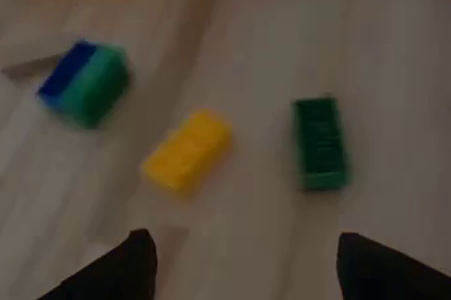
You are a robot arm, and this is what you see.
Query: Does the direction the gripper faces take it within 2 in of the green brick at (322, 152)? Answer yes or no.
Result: No
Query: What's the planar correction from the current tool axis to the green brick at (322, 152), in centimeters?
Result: Right 6.3 cm / down 2.7 cm
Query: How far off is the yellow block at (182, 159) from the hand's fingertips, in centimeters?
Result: 20.2 cm
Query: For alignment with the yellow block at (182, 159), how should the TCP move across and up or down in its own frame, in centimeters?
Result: Left 3.3 cm / down 3.5 cm
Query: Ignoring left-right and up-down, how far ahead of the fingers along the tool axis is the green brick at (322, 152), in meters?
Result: 0.186 m
